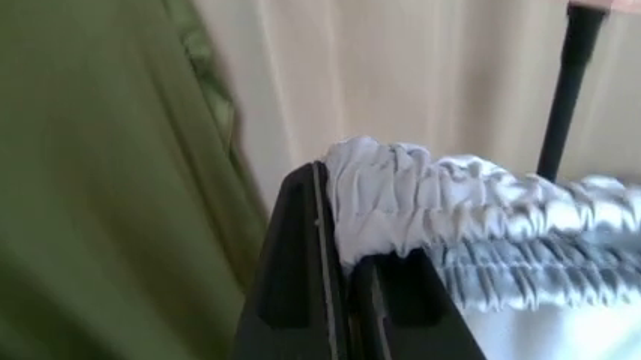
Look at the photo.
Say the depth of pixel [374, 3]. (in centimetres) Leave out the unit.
64.5

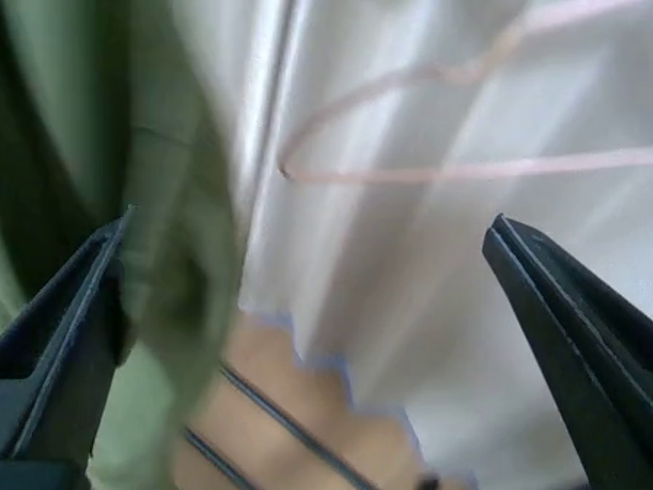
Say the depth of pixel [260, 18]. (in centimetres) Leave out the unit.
65.5

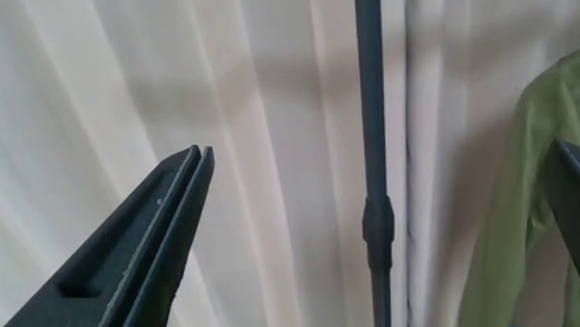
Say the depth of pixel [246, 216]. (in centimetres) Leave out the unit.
84.5

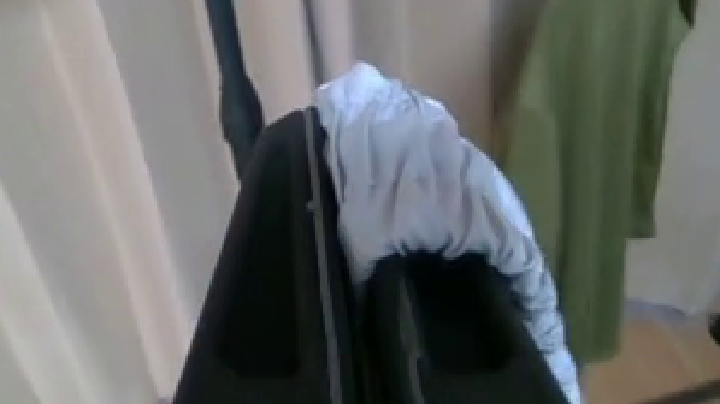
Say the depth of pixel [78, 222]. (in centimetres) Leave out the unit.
97.4

